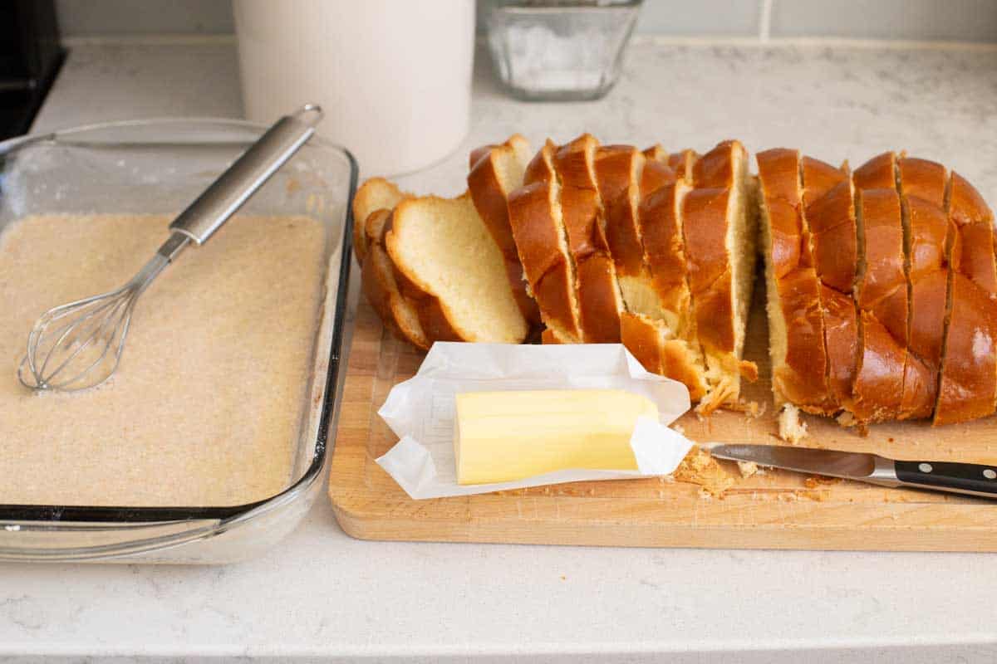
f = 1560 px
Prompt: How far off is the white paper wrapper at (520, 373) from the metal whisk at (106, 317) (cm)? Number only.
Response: 26.7

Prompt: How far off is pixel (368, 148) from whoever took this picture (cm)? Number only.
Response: 112.9

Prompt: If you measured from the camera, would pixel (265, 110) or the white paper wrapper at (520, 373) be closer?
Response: white paper wrapper at (520, 373)

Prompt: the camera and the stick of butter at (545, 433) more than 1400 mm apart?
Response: No.

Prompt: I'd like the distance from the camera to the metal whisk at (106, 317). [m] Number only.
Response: 0.981

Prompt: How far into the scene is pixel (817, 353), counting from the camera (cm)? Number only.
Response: 89.7

